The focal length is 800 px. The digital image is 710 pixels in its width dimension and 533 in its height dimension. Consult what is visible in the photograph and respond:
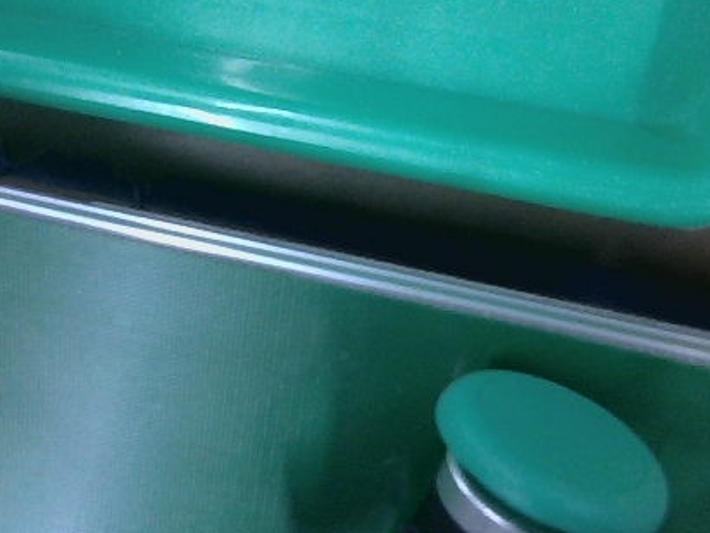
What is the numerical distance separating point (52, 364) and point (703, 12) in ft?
0.547

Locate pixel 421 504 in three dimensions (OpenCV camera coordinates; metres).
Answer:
(0.013, 0.045, 0.151)

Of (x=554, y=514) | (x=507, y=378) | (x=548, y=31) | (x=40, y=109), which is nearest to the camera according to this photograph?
(x=554, y=514)

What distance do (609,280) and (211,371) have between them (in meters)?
0.110

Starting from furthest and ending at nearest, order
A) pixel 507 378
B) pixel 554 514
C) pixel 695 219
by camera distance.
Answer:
pixel 695 219
pixel 507 378
pixel 554 514

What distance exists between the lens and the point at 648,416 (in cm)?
14.6

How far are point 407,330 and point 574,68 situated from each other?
0.089 metres

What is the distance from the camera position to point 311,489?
0.525 ft

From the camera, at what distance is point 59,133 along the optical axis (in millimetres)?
229

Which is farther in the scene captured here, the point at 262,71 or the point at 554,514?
the point at 262,71

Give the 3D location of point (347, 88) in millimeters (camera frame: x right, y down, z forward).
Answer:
(-2, -44, 202)

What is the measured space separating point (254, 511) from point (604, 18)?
0.460 feet

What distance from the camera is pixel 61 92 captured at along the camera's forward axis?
198 millimetres

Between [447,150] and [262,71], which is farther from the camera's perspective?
[262,71]

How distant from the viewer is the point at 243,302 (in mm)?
155

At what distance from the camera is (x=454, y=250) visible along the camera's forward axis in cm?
21.7

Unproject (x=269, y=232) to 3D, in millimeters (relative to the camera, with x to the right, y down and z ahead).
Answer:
(-24, -10, 224)

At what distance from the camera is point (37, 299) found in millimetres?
163

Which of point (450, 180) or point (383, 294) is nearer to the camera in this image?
point (383, 294)

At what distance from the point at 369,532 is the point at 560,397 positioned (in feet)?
0.158

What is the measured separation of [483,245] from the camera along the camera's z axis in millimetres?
216

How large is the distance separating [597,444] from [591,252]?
0.086 meters

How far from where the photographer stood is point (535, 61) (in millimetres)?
201
